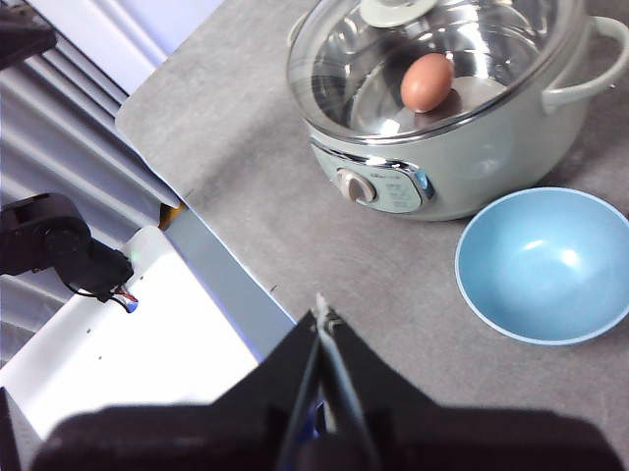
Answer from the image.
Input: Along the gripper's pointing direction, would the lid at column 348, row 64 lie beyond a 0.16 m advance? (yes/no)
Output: Yes
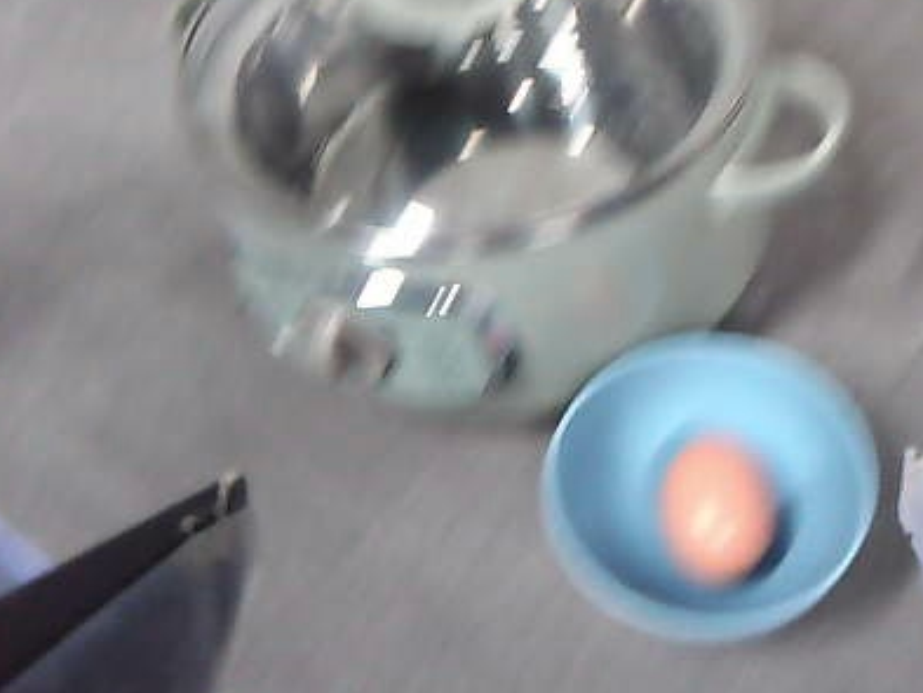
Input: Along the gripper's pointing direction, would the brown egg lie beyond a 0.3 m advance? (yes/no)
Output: No
